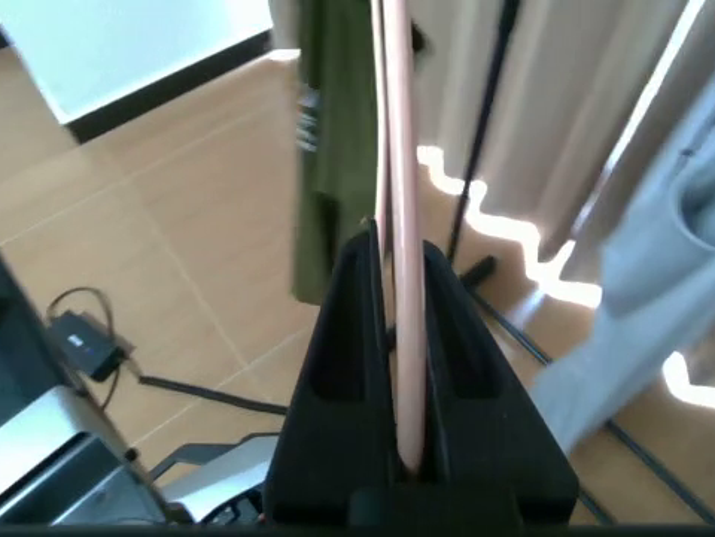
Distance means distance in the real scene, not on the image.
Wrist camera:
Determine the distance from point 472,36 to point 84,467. Measured point to point, point 472,36 and point 84,467 are 99.4 centimeters apart.
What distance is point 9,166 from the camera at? Along the camera's viewing axis, point 9,166 is 160.6 centimeters out.
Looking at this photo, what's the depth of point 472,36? The image puts point 472,36 at a depth of 99.3 centimeters.
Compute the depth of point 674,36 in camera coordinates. From the viewpoint of this photo, point 674,36 is 71.0 centimeters away.
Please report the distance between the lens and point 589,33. In camera coordinates, point 589,33 has a depth of 80.7 centimeters.
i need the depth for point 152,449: From where the picture was taken, point 152,449 is about 110.2 centimeters away.
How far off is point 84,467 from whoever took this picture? In camera coordinates, point 84,467 has a depth of 36.9 centimeters.
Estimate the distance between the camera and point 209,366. The z-distance from the camera to point 209,366 is 118.7 centimeters.
